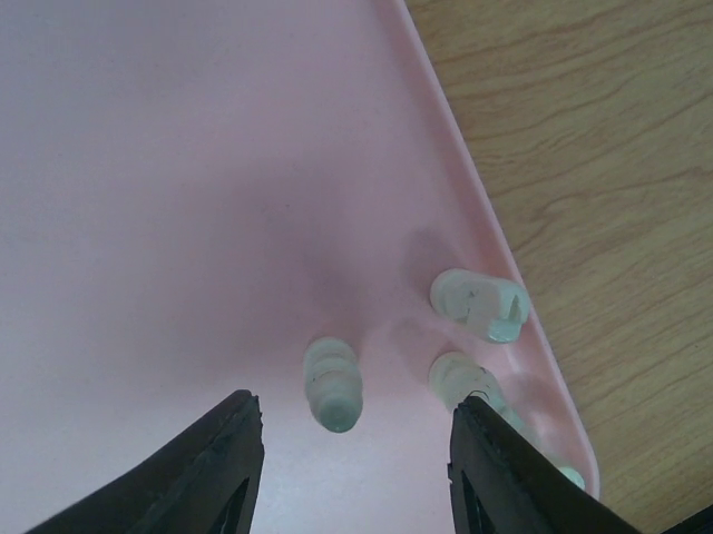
Distance of the surface at (476, 17) from the lens? Use centimetres. Leave out the unit.
Answer: 13.9
What depth would a depth sensor at the camera report for the surface at (95, 25)? Use centimetres. Leave out the unit.
Answer: 12.4
Hey, which is nearer the camera, the surface at (233, 317) or the surface at (501, 492)?
Answer: surface at (501, 492)
Taking depth into account, what's the distance between the surface at (476, 17) and the surface at (432, 275)? Use centimetres. Leave out the unit.
Answer: 8.4
Checking: how far is the surface at (568, 372) from my camera right now? Use centimetres. Leave out the unit.
Answer: 14.9
distance the surface at (233, 317) and the surface at (344, 446)
Use centimetres. Leave out the unit.
Answer: 5.4
The surface at (568, 372) is how far from the surface at (95, 25)? Use centimetres. Leave out the unit.
Answer: 18.3
